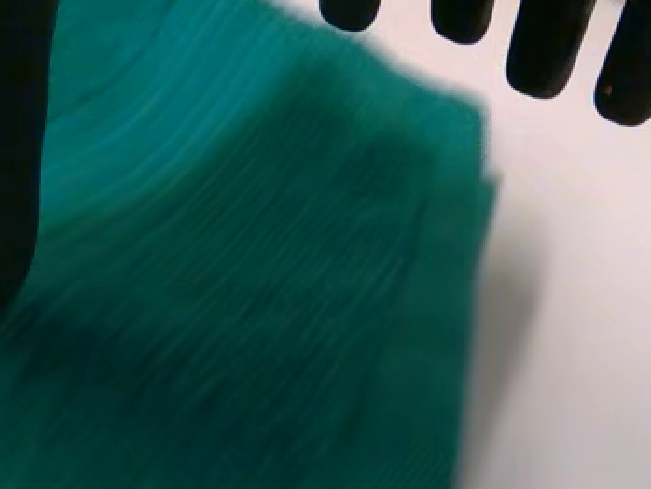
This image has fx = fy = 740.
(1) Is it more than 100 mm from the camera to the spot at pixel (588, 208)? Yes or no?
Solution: Yes
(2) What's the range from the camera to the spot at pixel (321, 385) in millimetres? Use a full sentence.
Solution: The z-distance from the camera to the spot at pixel (321, 385) is 160 mm.
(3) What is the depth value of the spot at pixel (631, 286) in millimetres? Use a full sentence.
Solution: The photo places the spot at pixel (631, 286) at a depth of 236 mm.
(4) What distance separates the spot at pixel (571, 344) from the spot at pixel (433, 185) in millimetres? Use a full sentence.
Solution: Between the spot at pixel (571, 344) and the spot at pixel (433, 185), the distance is 65 mm.
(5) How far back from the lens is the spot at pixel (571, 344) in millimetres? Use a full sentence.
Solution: The photo places the spot at pixel (571, 344) at a depth of 203 mm.
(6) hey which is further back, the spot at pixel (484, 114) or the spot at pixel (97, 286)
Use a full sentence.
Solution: Between the spot at pixel (97, 286) and the spot at pixel (484, 114), the one that lies farther from the camera is the spot at pixel (484, 114).
